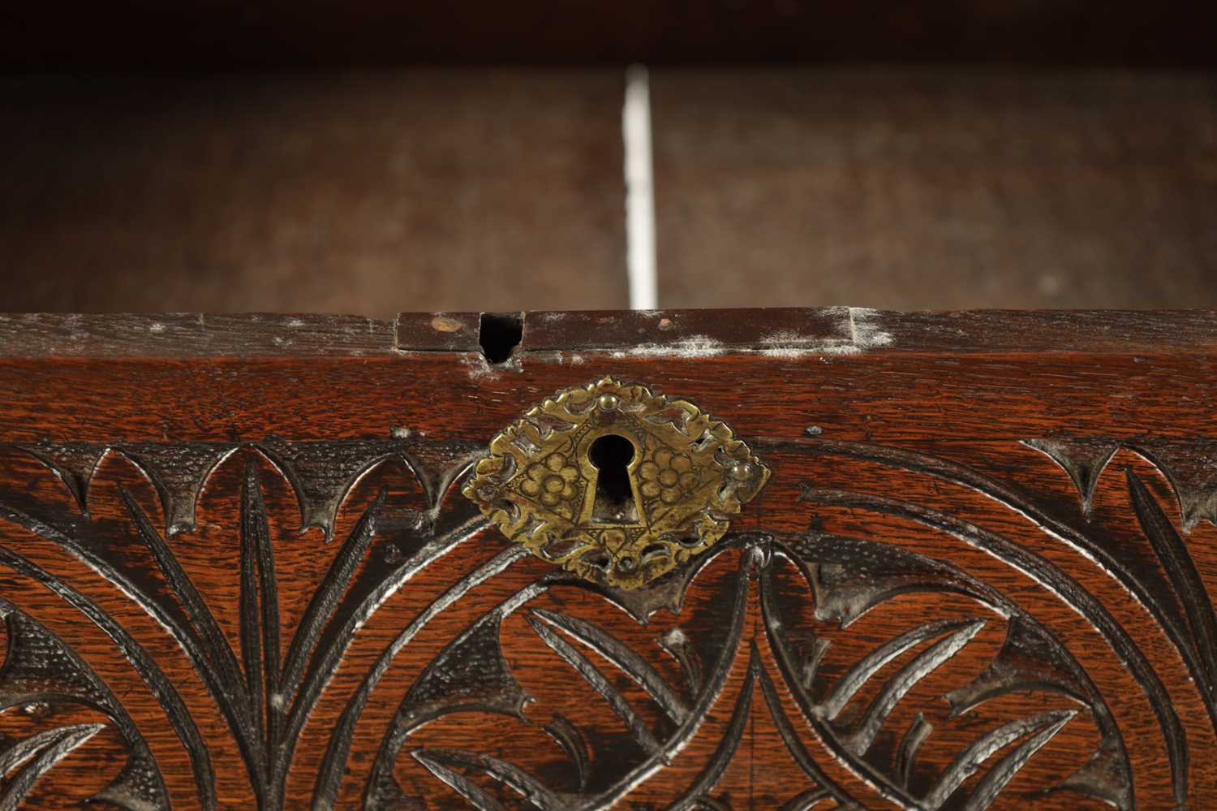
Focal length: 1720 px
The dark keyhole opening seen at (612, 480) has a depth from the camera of 43.1 centimeters.
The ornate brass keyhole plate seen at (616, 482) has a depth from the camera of 43.1 centimeters.
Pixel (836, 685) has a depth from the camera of 43.2 centimeters.
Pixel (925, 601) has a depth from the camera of 42.9 centimeters.
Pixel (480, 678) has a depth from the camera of 43.3 centimeters.
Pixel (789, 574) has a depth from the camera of 43.1 centimeters.
